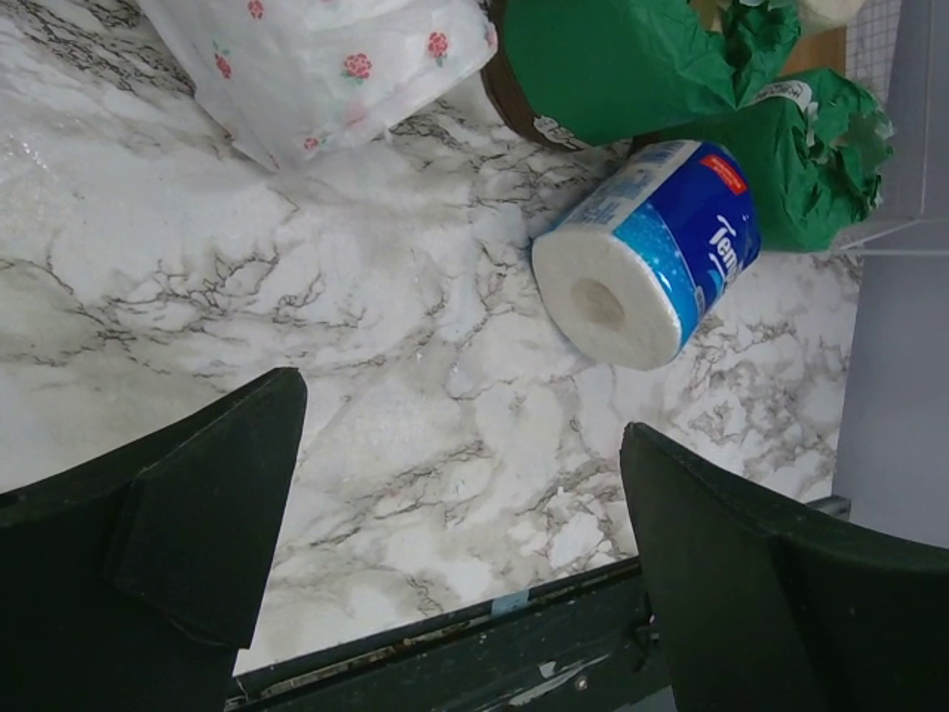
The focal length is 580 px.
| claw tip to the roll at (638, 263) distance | 20.5 cm |
